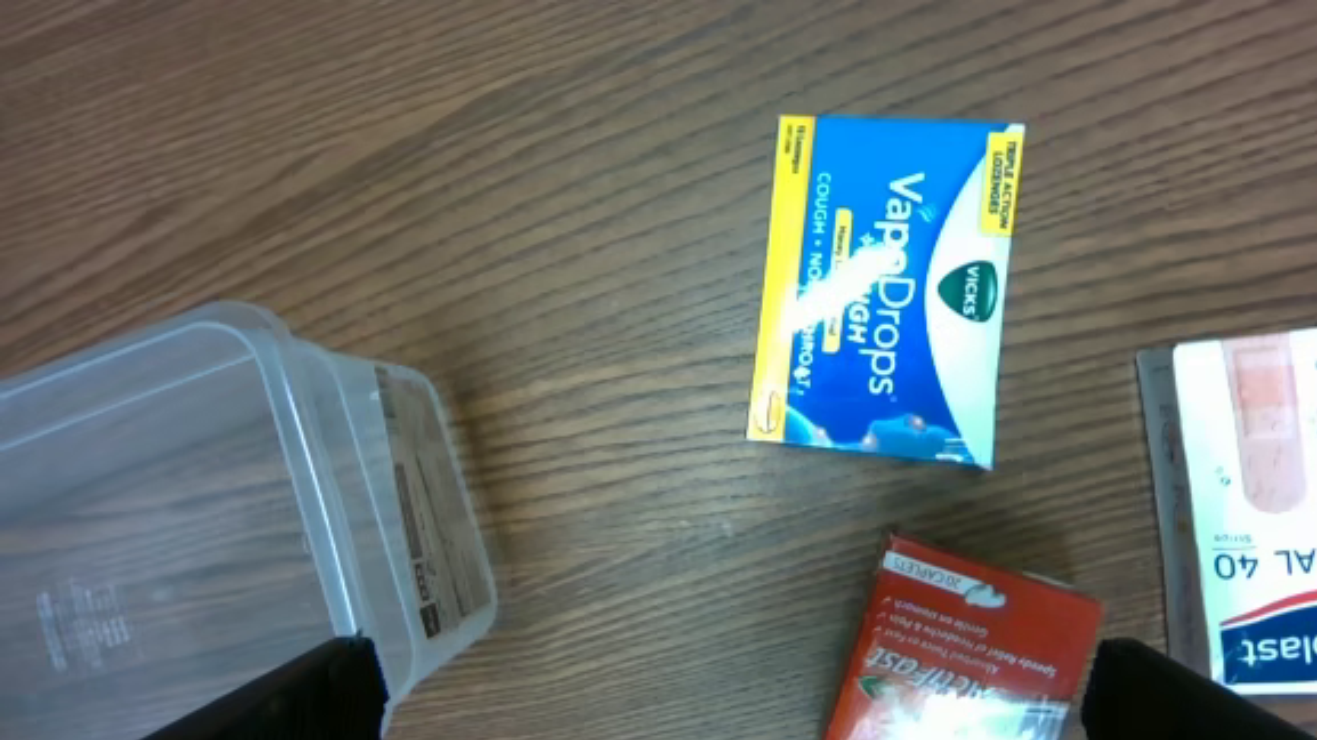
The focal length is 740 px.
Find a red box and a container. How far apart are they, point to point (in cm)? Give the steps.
Red box: pixel (975, 638), depth ≈ 23.4 cm
Container: pixel (240, 521), depth ≈ 31.0 cm
Difference in the image plane ≈ 28.5 cm
Depth difference = 31.0 - 23.4 = 7.6 cm
Total distance = √(difference in the image plane² + depth difference²) = √(28.5² + 7.6²) = 29.5 cm
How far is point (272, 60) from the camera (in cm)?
31.2
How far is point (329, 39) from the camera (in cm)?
30.8
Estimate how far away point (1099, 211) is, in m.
0.259
